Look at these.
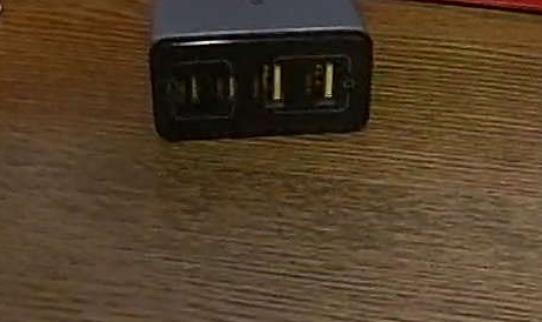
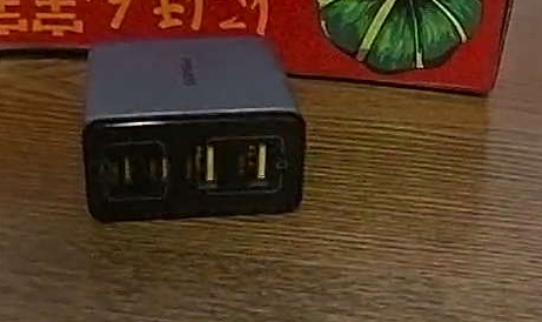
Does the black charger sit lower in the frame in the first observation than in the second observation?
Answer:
No.
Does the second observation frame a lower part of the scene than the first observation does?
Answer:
No.
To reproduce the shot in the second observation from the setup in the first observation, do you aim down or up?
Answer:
Up.
